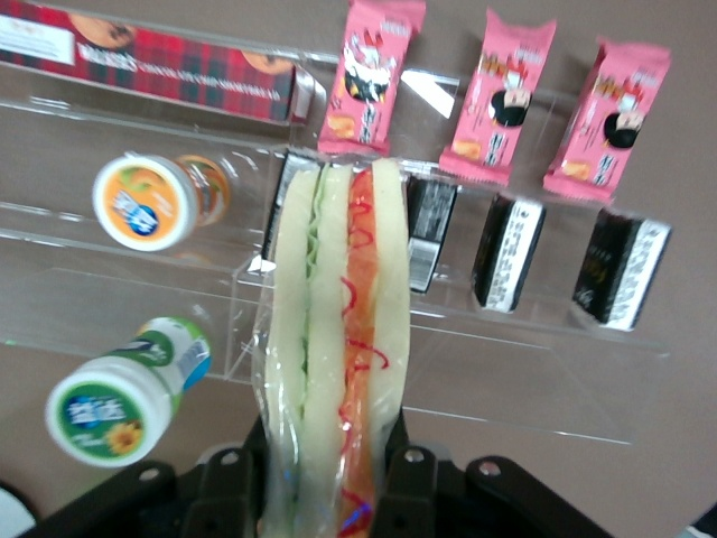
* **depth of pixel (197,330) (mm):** 286
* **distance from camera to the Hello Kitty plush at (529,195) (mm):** Not visible
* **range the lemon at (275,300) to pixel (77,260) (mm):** No lemon in view
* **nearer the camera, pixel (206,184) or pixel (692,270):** pixel (206,184)
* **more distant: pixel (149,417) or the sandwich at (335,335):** pixel (149,417)
